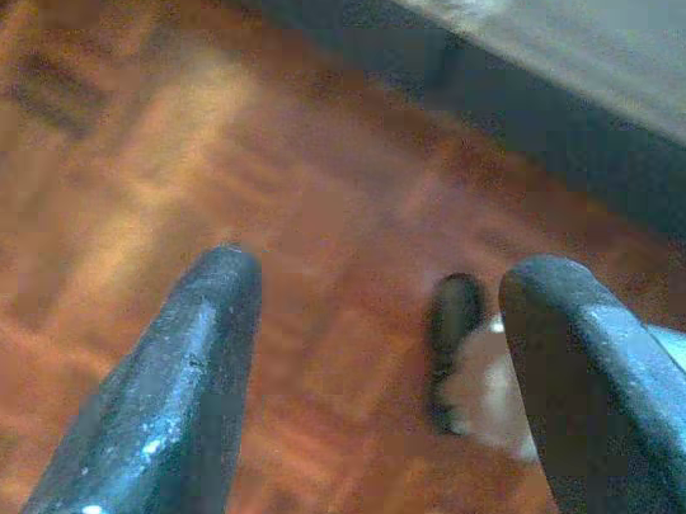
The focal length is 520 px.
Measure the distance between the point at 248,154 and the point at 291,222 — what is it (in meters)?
0.11

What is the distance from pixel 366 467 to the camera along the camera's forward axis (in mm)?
693

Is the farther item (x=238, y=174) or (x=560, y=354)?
(x=238, y=174)

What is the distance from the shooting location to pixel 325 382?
0.69m

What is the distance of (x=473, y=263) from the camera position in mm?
677

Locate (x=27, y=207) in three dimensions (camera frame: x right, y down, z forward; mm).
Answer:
(-464, -73, 738)

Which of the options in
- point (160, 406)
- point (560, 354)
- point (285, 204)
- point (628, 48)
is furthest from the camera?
point (285, 204)

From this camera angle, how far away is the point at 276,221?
689 mm

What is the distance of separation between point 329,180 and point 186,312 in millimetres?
625

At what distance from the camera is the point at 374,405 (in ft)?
2.26

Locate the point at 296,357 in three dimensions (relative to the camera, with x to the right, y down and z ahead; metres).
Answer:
(-0.065, 0.137, 0.695)

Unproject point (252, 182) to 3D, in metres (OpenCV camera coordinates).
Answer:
(-0.126, -0.103, 0.693)

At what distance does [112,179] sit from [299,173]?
0.874 ft

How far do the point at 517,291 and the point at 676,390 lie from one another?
0.127 ft

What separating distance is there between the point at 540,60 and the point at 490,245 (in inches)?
13.25

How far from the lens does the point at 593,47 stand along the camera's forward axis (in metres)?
0.34

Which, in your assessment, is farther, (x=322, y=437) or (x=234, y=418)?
(x=322, y=437)

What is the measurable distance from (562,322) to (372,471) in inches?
26.57

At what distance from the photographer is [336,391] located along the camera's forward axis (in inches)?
27.23

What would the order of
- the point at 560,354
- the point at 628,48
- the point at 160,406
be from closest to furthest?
1. the point at 160,406
2. the point at 560,354
3. the point at 628,48

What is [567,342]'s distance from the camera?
0.08 meters

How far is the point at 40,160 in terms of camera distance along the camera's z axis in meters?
0.73

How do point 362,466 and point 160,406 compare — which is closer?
point 160,406
